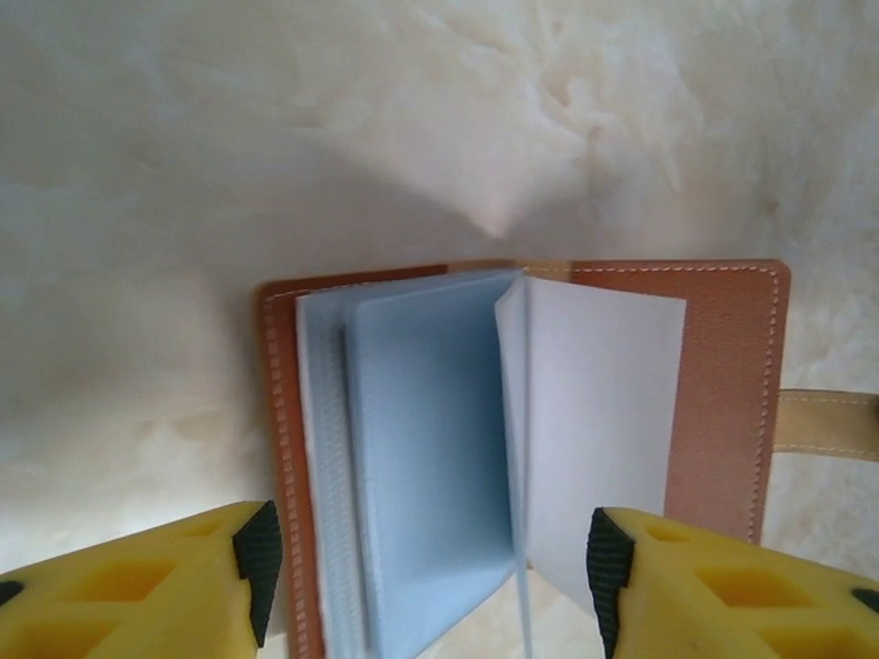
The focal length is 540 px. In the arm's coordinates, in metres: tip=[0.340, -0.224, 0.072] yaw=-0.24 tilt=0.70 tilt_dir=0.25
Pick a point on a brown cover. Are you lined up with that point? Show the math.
Brown cover: pixel (716, 397)
Where the gripper would land, going straight down: (333, 461)
Error right in the picture ~ 0.101 m
Error up in the picture ~ 0.008 m
Picture right, in the arm's axes = (cos(yaw), sin(yaw)) = (cos(-0.24), sin(-0.24)) = (0.971, -0.238)
Picture up, in the arm's axes = (-sin(yaw), cos(yaw)) = (0.238, 0.971)
Move = error right * picture right + error up * picture up = 0.101 * (0.971, -0.238) + 0.008 * (0.238, 0.971) = (0.100, -0.016) m
Goal = tip + move = (0.340, -0.224) + (0.100, -0.016) = (0.440, -0.240) m
Distance to move = sqrt(0.100**2 + (-0.016)**2) = 0.101 m
Lined up (within 0.02 m)? 0.101 >= 0.02, so no
